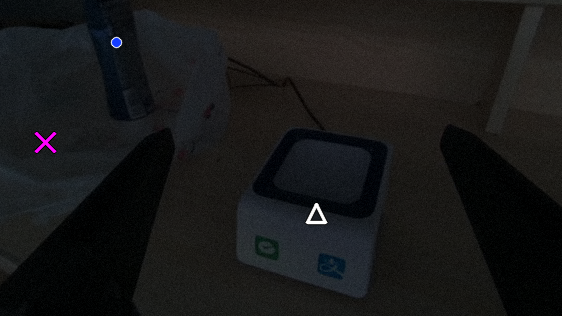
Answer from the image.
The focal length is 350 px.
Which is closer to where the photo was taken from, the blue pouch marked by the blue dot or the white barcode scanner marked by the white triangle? the white barcode scanner
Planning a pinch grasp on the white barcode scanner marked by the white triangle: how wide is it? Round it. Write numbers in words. nine centimetres
